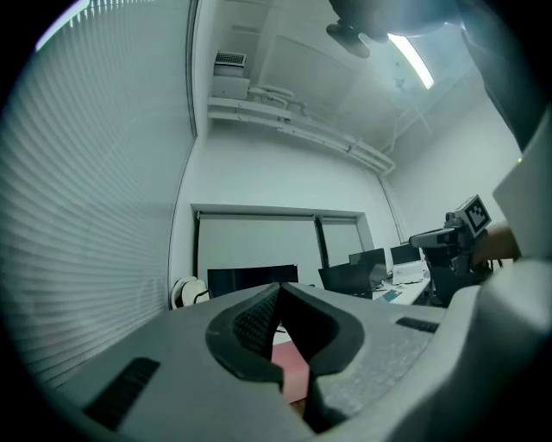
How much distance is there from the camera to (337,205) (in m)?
1.598

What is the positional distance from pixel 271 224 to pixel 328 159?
4.853ft

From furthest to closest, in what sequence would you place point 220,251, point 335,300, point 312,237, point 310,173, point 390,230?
point 390,230
point 310,173
point 312,237
point 220,251
point 335,300

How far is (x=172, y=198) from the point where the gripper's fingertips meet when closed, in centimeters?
93.2

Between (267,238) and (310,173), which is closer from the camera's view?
(267,238)

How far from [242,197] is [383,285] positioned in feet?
6.229

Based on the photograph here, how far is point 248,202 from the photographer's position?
1232 millimetres

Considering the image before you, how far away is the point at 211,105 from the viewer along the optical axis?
111.1 centimetres

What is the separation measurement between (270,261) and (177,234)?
844mm

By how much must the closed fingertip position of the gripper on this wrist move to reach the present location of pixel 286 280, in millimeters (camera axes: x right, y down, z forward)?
(70, 386, 768)

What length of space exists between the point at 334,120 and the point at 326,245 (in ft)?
7.188

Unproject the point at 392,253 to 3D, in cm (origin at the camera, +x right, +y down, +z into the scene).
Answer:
(146.5, 42.6, 128.4)

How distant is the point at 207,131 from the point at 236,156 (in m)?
0.515

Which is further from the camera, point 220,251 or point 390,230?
point 390,230

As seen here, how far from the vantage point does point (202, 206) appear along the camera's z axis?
112.7 centimetres

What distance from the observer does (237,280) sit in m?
0.791

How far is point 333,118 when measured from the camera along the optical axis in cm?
188.2

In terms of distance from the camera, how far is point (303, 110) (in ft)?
4.754

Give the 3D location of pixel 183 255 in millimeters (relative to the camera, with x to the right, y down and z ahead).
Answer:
(-713, 275, 865)

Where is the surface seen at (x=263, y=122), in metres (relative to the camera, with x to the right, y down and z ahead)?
(-0.150, -1.186, 1.369)

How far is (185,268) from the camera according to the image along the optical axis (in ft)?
2.861

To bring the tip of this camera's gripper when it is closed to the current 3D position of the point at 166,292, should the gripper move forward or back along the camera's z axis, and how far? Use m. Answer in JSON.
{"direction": "forward", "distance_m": 0.452}

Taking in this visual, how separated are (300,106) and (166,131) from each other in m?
1.718

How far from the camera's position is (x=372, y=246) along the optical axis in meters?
1.592

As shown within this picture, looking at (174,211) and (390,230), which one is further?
(390,230)

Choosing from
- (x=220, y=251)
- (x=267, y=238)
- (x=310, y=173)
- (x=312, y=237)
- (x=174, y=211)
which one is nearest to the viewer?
(x=174, y=211)

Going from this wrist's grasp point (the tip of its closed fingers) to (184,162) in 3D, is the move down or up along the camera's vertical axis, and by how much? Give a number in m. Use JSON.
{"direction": "up", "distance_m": 0.502}
